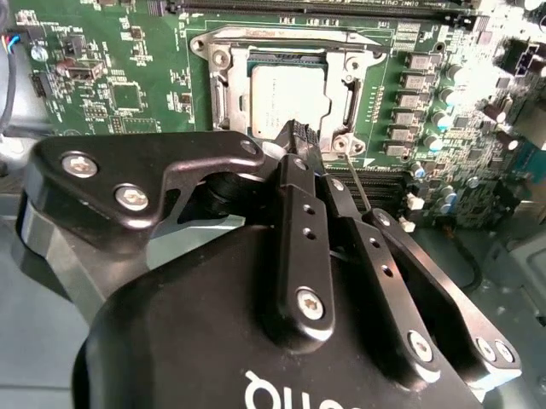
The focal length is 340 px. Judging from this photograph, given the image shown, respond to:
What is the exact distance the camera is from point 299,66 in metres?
0.18

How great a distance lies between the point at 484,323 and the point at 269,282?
69mm

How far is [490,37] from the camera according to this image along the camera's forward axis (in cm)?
17.5

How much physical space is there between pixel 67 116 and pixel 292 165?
0.16 metres

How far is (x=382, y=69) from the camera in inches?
7.30

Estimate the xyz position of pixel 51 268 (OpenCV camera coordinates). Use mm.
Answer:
(-52, 16, 80)

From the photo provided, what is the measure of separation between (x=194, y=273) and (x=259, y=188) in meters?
0.05

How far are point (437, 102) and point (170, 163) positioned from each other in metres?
0.17

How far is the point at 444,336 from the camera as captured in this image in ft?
0.32

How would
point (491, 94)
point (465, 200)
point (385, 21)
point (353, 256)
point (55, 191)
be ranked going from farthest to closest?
point (465, 200) > point (491, 94) > point (385, 21) > point (353, 256) > point (55, 191)

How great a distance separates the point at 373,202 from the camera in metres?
0.24

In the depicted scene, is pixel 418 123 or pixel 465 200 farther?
pixel 465 200

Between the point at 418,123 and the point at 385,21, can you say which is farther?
the point at 418,123

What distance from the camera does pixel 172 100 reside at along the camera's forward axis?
0.20 m

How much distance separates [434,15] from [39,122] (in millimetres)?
247

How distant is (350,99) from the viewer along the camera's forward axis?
19.2 cm

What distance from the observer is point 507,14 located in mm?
168

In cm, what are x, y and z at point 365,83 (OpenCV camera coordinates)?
(5.3, -6.8, 19.0)

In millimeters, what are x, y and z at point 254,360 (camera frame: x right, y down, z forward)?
(-3, 28, 60)

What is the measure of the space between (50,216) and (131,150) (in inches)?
0.97

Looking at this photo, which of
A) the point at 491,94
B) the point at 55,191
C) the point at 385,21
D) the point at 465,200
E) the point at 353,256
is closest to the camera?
the point at 55,191

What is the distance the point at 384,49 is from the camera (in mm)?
179

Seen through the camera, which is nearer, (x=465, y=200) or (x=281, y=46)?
(x=281, y=46)
